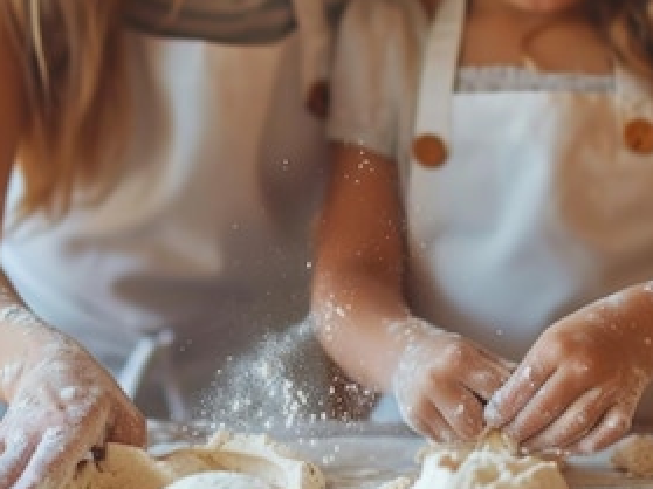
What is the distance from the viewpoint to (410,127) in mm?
1093

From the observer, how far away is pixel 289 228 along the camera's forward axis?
109 centimetres

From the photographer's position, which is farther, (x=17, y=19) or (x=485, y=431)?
(x=17, y=19)

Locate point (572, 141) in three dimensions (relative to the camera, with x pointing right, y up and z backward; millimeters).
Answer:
(161, 67, -1075)

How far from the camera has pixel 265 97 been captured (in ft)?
3.63

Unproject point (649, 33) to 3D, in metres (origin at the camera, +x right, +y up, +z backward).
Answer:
(0.21, 0.14, -1.09)

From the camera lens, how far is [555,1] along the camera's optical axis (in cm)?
106

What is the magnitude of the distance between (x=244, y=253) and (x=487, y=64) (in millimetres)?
207

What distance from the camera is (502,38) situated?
1.11 metres

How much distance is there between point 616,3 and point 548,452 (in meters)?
0.38

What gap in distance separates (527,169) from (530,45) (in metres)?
0.09

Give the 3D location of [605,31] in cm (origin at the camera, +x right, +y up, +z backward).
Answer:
(19, 14, -111)

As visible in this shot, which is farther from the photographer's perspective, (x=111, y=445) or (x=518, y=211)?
(x=518, y=211)

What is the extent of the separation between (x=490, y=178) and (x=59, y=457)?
0.42 m

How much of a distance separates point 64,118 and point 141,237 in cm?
10

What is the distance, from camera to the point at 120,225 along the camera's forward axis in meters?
1.12

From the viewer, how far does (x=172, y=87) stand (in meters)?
1.11

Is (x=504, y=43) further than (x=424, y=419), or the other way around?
(x=504, y=43)

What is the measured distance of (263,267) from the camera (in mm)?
1071

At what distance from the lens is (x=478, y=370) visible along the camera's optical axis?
2.81 feet

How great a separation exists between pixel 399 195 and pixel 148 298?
0.64 feet
